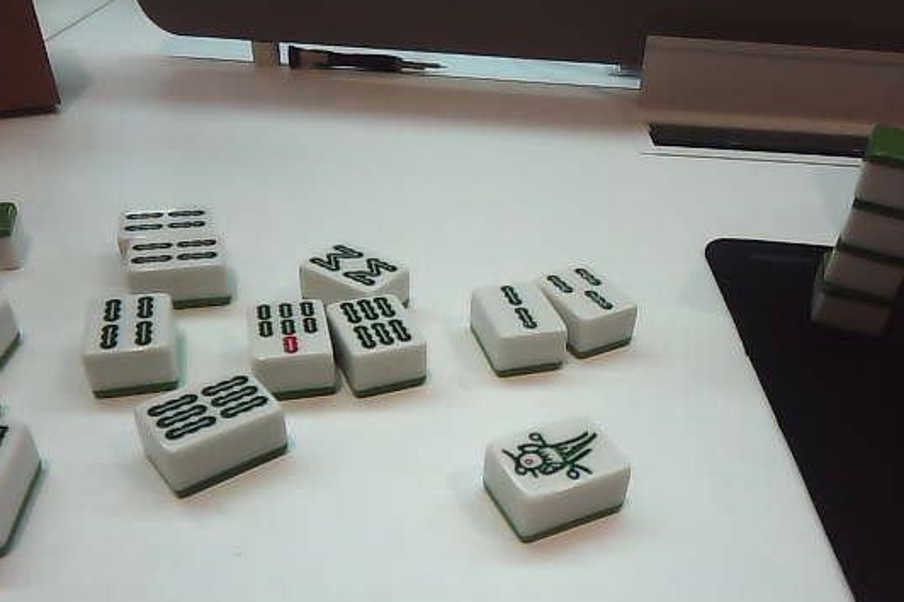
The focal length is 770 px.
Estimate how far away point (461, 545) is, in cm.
26.7
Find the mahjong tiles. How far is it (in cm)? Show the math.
Pixel: (556, 477)
Edges: (492, 498), (622, 455)
Apparent span = √((622 − 492)² + (498 − 455)²) = 137 px
Real span ≈ 4.9 cm
Distance = focal length × real span ÷ apparent span = 770 × 4.9 ÷ 137 = 27.5 cm
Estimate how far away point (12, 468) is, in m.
0.257
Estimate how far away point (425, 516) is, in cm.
27.6
